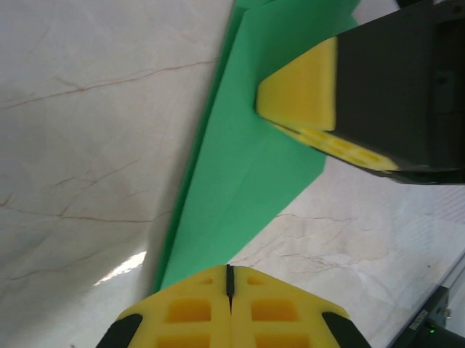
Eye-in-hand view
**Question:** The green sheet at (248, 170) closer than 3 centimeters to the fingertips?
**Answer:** No.

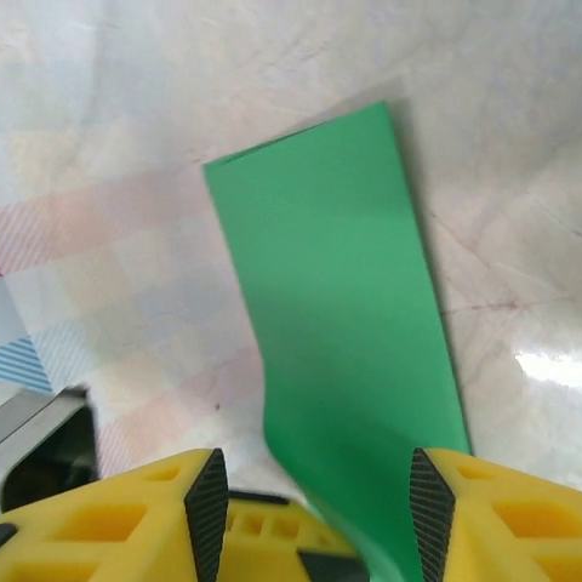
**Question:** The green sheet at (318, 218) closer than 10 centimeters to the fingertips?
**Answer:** Yes.

